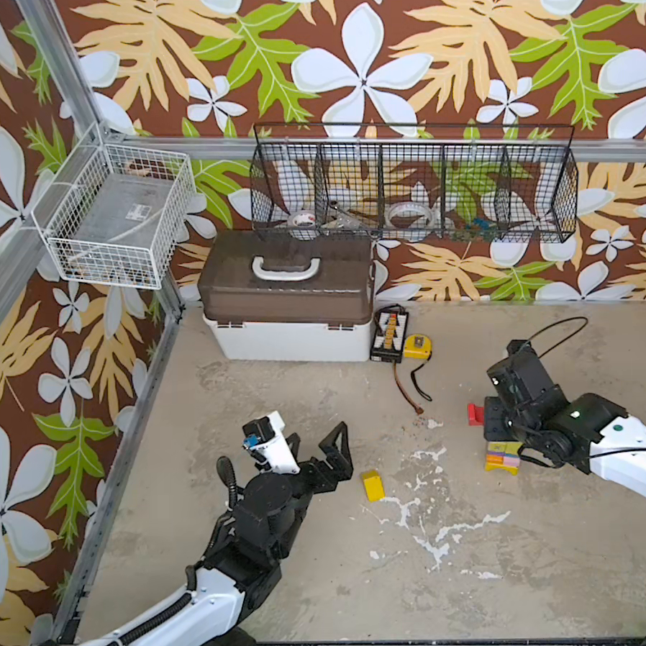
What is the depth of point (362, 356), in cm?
110.7
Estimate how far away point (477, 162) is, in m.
0.948
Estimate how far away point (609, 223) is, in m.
1.096
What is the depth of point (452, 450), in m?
0.991
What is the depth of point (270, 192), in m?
0.998
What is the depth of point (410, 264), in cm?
118.8
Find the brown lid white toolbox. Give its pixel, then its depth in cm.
(275, 297), 97.3 cm
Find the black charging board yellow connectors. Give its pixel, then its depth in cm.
(389, 331), 116.3 cm
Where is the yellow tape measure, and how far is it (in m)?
(417, 345), 1.129 m
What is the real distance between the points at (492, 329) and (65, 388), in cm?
83.6
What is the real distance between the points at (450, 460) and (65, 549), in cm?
66.7
